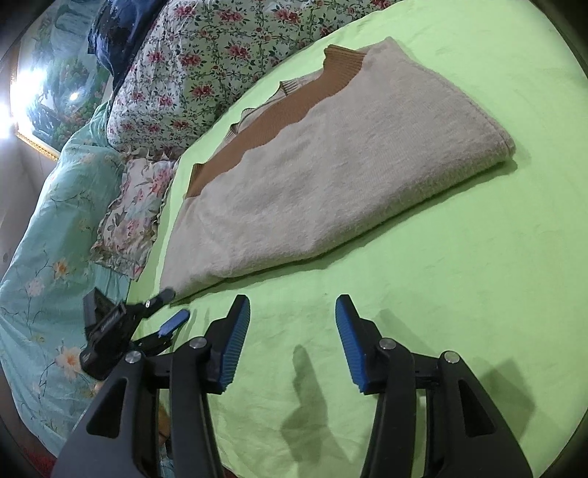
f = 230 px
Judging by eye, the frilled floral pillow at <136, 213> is 589mm from the camera.
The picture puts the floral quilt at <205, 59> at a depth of 364mm.
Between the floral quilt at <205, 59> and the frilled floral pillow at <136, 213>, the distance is 494mm.
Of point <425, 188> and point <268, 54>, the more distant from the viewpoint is point <268, 54>.
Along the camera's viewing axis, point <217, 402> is 185mm out.
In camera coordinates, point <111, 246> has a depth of 569mm.
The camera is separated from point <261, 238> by 203mm.
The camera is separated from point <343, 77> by 223mm.
